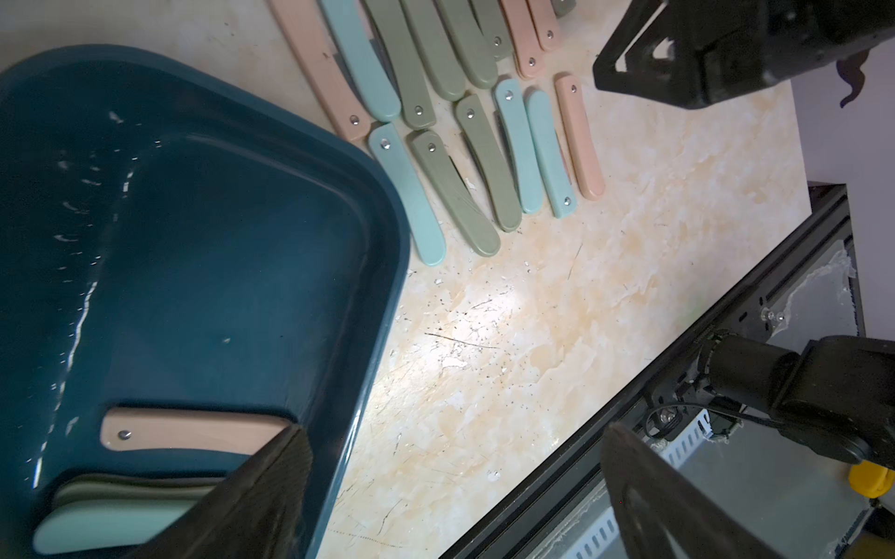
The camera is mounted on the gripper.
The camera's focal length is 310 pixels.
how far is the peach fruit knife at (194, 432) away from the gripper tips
Approx. 0.180 m
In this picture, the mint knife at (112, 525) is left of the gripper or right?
Left
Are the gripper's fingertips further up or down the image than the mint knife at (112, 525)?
Up
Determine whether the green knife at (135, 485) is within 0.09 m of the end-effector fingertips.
No
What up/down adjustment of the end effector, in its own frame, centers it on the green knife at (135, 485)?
0.092 m down
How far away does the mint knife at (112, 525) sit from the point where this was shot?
Approx. 0.159 m
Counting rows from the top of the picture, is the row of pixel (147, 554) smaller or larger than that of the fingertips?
Larger
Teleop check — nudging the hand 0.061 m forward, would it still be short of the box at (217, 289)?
Yes
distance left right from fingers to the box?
0.139 m to the left
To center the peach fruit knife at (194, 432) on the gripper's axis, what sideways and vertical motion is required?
0.151 m to the left, 0.075 m down
